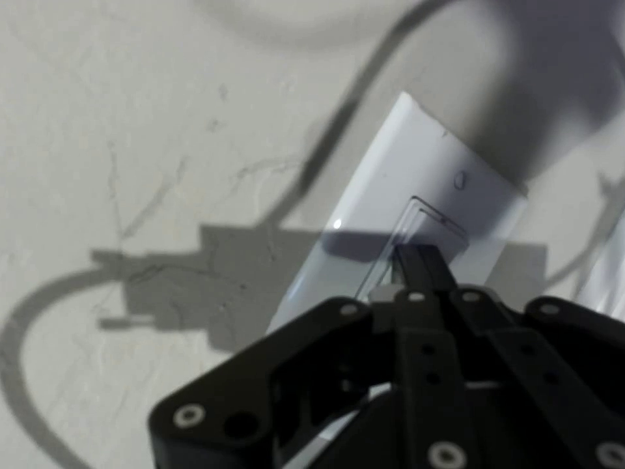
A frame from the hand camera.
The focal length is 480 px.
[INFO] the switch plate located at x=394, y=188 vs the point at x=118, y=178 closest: The point at x=118, y=178.
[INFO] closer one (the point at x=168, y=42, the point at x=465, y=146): The point at x=168, y=42.
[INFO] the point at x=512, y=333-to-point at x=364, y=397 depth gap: 2.3 centimetres.
